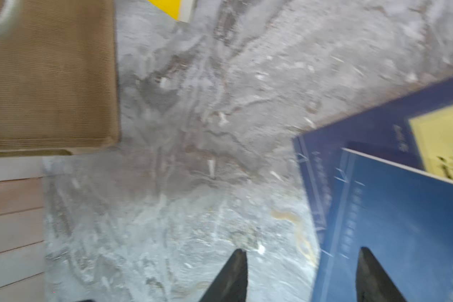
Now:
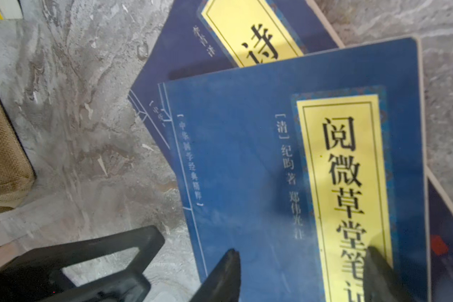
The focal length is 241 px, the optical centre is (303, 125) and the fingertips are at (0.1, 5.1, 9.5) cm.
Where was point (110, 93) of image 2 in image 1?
[256, 118]
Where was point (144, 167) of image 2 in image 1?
[264, 189]
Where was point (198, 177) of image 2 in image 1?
[354, 235]
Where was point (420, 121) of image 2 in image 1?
out of view
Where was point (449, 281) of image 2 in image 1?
out of view
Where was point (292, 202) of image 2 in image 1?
[450, 300]
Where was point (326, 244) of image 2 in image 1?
out of view
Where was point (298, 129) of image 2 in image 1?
out of view
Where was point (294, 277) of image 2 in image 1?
out of view
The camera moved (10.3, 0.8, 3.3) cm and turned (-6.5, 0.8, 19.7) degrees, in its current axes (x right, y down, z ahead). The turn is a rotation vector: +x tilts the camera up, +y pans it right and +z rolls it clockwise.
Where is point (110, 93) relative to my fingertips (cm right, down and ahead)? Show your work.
Match in image 1: (256, 118)
Lens distortion: small
With the camera's turn undone = (256, 118) rotated by (6.5, -0.8, -19.7) degrees = (248, 108)
Shift in x = 248 - 110 = 138 px
Pixels from centre = 248 - 303 = -55 px
Depth = (focal length · move right - pixels from centre · move ahead) / shift = (241 · 10.3 - (-55) · 3.3) / 138 = (2482.3 - (-181.5)) / 138 = 2663.8 / 138 = 19.3 cm
Right of the camera ≈ -15.5 cm
Down from the camera ≈ -2.4 cm
Offset = (right, down, depth) - fingertips = (-15.5, -2.4, 19.3) - (0.1, 5.1, 9.5) = (-15.6, -7.5, 9.8) cm
Would closing now pinch that exact spot? no
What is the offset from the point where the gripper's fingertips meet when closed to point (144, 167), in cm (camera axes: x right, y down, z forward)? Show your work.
Match in image 1: (264, 189)
Lens distortion: small
With the camera's turn undone = (264, 189) rotated by (6.5, -0.8, -19.7) degrees = (280, 171)
Shift in x = 280 - 144 = 136 px
Pixels from centre = 280 - 303 = -23 px
Depth = (focal length · move right - pixels from centre · move ahead) / shift = (241 · 10.3 - (-23) · 3.3) / 136 = (2482.3 - (-75.9)) / 136 = 2558.2 / 136 = 18.8 cm
Right of the camera ≈ -12.4 cm
Down from the camera ≈ 3.0 cm
Offset = (right, down, depth) - fingertips = (-12.4, 3.0, 18.8) - (0.1, 5.1, 9.5) = (-12.5, -2.1, 9.3) cm
Would closing now pinch that exact spot? no
